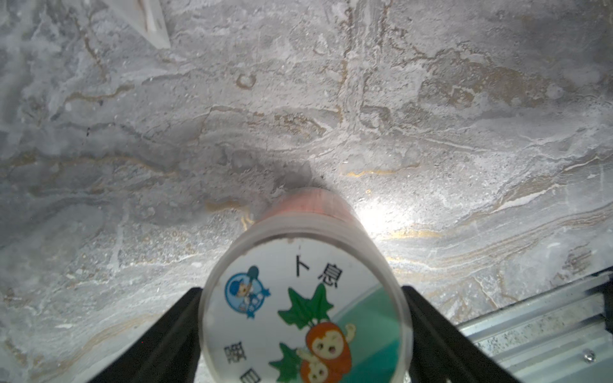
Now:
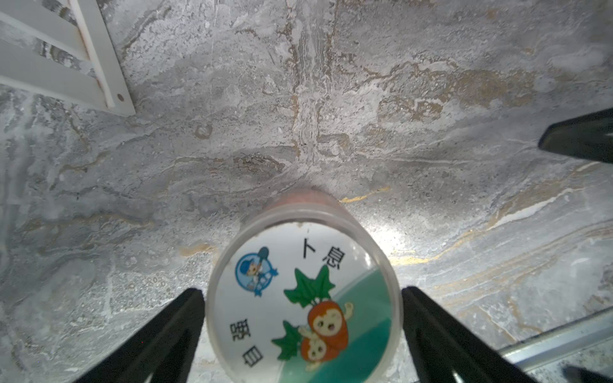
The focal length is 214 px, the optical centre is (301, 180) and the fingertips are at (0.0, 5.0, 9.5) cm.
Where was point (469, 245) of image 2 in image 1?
[475, 224]
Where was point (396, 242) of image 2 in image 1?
[416, 216]
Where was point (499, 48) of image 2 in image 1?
[526, 52]
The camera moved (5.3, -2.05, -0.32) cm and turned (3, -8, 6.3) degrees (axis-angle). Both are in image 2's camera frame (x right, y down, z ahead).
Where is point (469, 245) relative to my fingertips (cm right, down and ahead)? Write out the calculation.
Match in image 1: (475, 224)
Lens distortion: small
Without the rotation = (475, 224) rotated by (-3, 8, -6.3) degrees = (539, 219)
Shift in x = 539 - 469 = 70 px
Pixels from centre = 539 - 301 = 238 px
Depth = (focal length × move right - pixels from centre × move ahead) / shift = (214 × 5.3 - 238 × (-0.32)) / 70 = (1134.2 - (-76.16)) / 70 = 1210.36 / 70 = 17.3 cm
Right of the camera ≈ 13.6 cm
Down from the camera ≈ 5.0 cm
From the fingertips = (right, down, depth) - fingertips = (13.6, 5.0, 17.3) - (0.0, 5.0, 9.5) = (13.6, 0.0, 7.8) cm
If I closed now, would that point be between the fingertips? no
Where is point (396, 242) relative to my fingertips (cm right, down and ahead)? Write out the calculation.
Match in image 1: (416, 216)
Lens distortion: small
Without the rotation = (416, 216) rotated by (-3, 8, -6.3) degrees = (464, 216)
Shift in x = 464 - 396 = 68 px
Pixels from centre = 464 - 301 = 163 px
Depth = (focal length × move right - pixels from centre × move ahead) / shift = (214 × 5.3 - 163 × (-0.32)) / 68 = (1134.2 - (-52.16)) / 68 = 1186.36 / 68 = 17.4 cm
Right of the camera ≈ 7.7 cm
Down from the camera ≈ 4.7 cm
From the fingertips = (right, down, depth) - fingertips = (7.7, 4.7, 17.4) - (0.0, 5.0, 9.5) = (7.7, -0.3, 7.9) cm
If I closed now, would that point be between the fingertips? no
